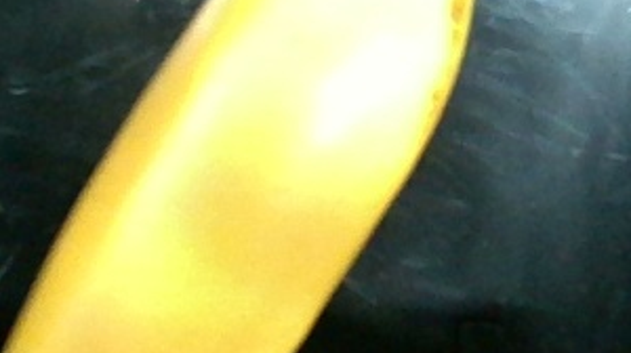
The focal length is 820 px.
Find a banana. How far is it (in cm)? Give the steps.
Pixel: (247, 183)
Edges: (98, 167), (329, 302)
Apparent span = √((329 − 98)² + (302 − 167)²) = 268 px
True span ≈ 3.5 cm
Depth = focal length × true span ÷ apparent span = 820 × 3.5 ÷ 268 = 10.7 cm
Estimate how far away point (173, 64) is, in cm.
11.0
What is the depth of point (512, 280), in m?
0.14
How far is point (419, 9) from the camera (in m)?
0.10
